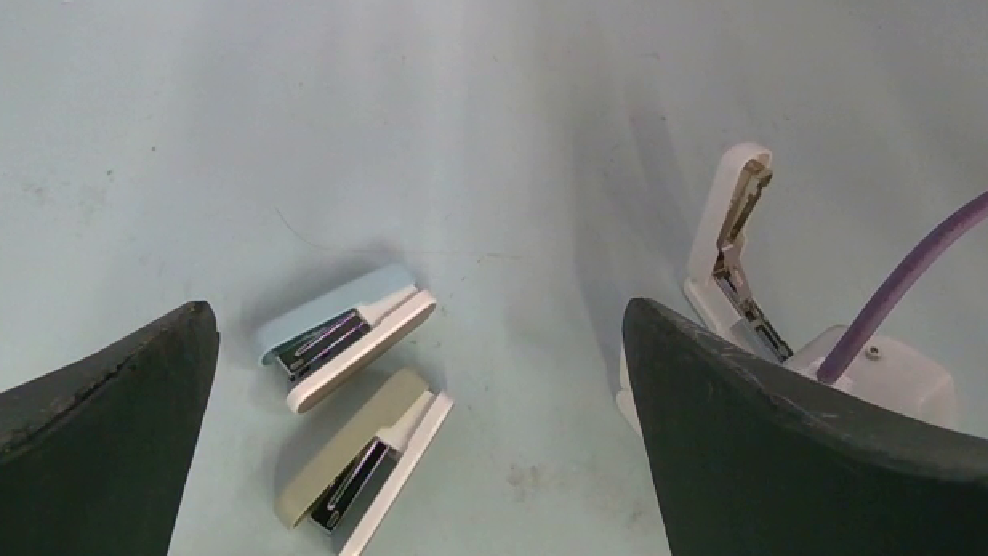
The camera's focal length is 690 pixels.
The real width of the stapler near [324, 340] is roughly 4.8 cm.
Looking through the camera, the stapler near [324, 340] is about 38.6 cm away.
